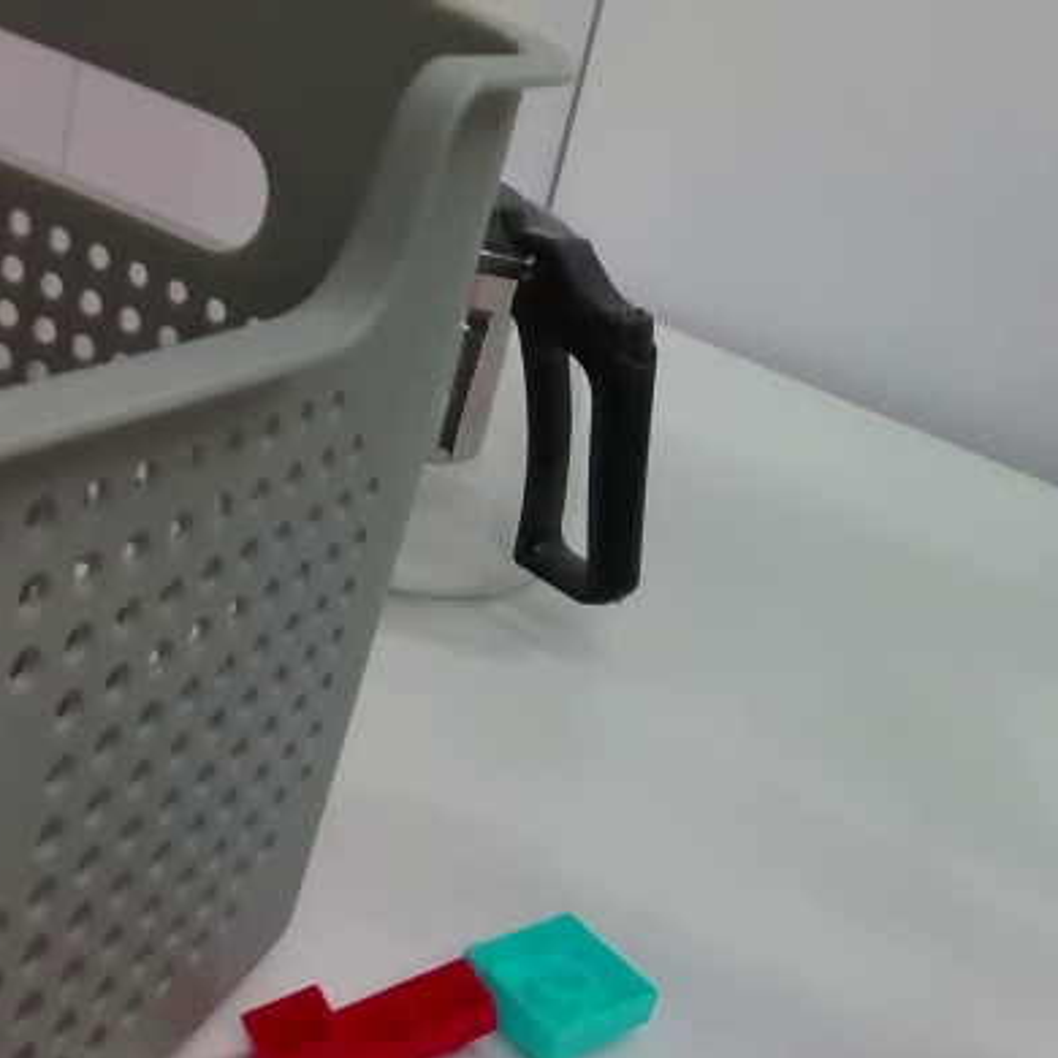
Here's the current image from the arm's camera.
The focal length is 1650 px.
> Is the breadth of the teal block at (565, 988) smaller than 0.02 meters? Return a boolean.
False
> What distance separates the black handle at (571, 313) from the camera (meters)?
Close to 0.484 meters.
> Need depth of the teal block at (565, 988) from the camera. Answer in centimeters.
The depth is 36.2 centimeters.
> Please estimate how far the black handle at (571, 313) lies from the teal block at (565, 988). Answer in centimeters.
My estimate is 21.3 centimeters.
